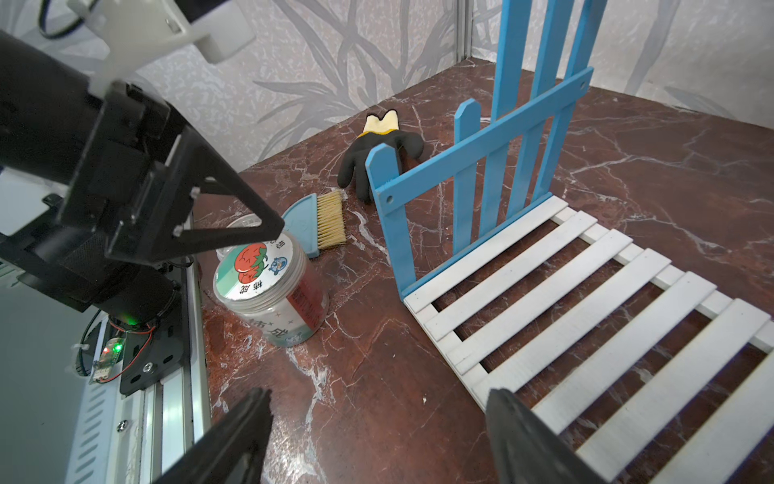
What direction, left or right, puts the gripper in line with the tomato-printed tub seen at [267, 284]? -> Left, that's it.
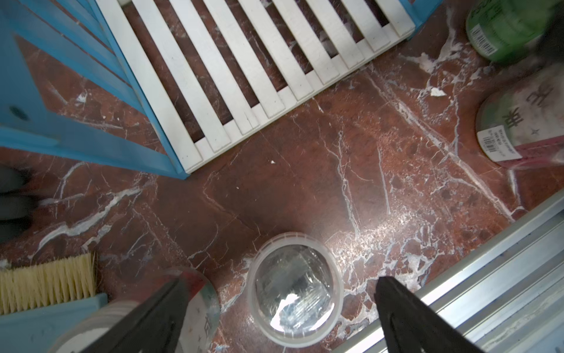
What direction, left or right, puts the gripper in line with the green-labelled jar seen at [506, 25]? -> Right, that's it.
